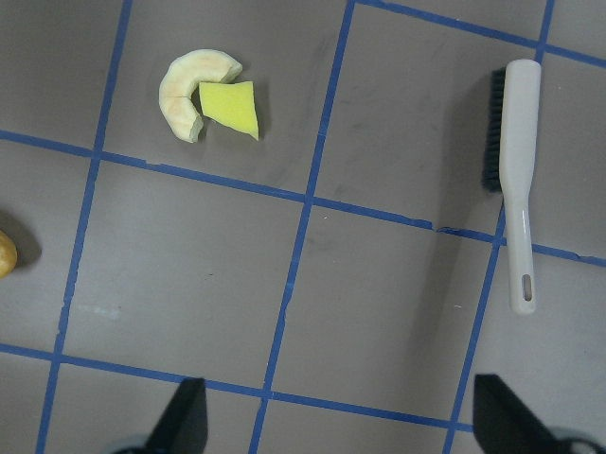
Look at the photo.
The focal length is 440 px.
<question>Is the brush handle seen at (523, 73) within a radius of 100 centimeters around the gripper fingertips?</question>
<answer>yes</answer>
